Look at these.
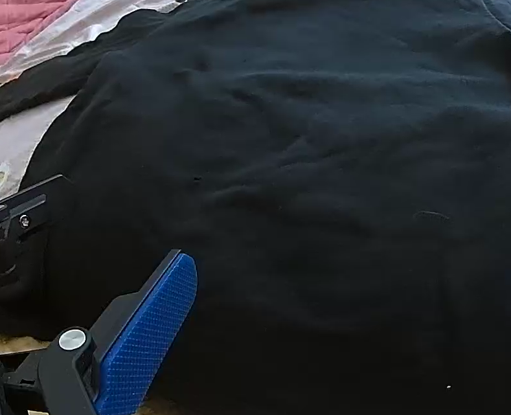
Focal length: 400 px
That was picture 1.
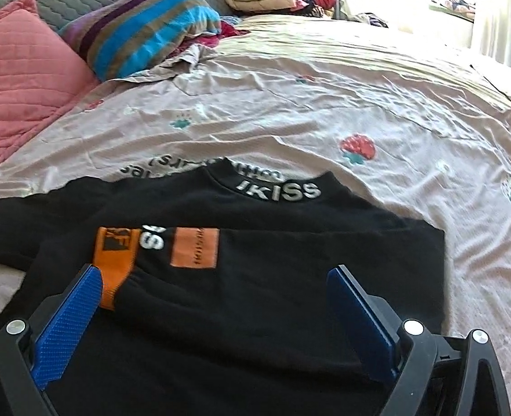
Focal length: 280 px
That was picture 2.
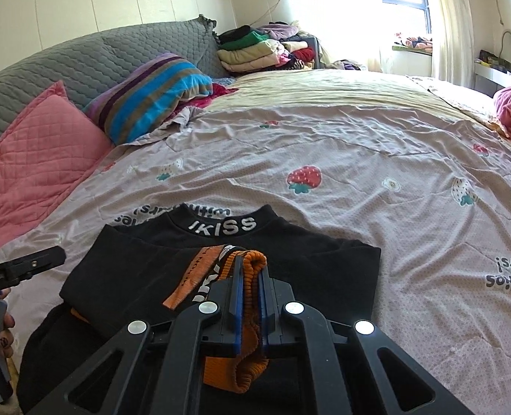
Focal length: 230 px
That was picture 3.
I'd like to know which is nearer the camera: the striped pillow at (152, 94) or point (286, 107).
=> Point (286, 107).
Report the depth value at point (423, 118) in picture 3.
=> 0.460 m.
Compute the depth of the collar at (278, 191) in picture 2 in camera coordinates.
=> 0.309 m.
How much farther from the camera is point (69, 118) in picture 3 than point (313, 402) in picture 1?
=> 0.401 m.
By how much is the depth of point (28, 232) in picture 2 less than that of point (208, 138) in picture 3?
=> 0.312 m.
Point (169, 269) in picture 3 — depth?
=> 0.238 m.
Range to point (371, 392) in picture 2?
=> 0.160 m.
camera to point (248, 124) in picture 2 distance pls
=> 0.425 m.
